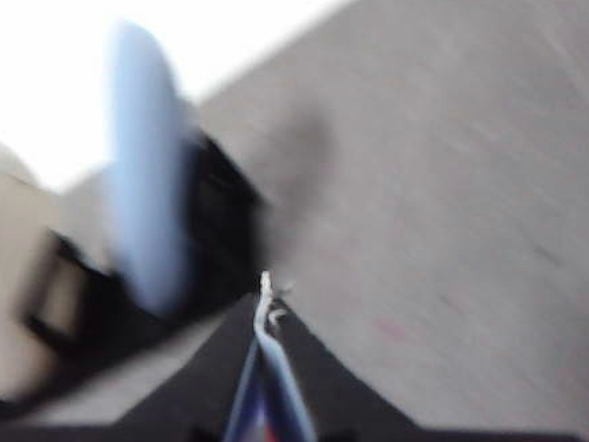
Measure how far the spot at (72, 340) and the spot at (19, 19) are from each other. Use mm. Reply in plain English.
Estimated: 437 mm.

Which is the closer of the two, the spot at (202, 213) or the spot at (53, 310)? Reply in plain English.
It's the spot at (202, 213).

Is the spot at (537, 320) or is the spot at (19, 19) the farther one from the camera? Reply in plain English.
The spot at (19, 19), I'd say.

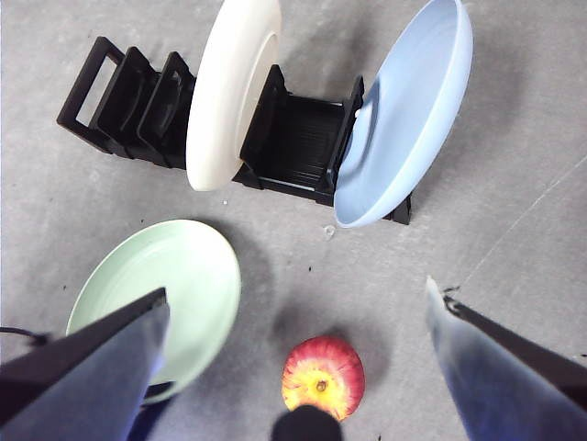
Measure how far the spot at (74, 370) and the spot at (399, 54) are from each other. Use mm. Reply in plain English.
Estimated: 391 mm.

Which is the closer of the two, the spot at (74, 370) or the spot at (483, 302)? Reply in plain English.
It's the spot at (74, 370).

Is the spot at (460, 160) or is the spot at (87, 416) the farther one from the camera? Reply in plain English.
The spot at (460, 160), I'd say.

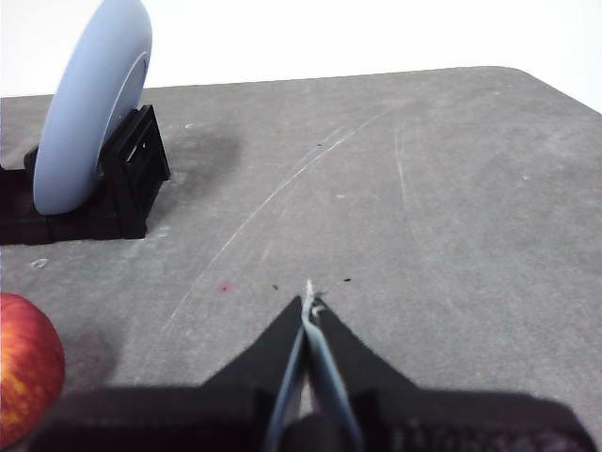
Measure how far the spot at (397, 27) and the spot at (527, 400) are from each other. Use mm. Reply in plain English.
Estimated: 742 mm.

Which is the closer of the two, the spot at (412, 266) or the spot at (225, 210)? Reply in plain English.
It's the spot at (412, 266).

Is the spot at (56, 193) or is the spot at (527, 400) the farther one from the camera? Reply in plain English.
The spot at (56, 193), I'd say.

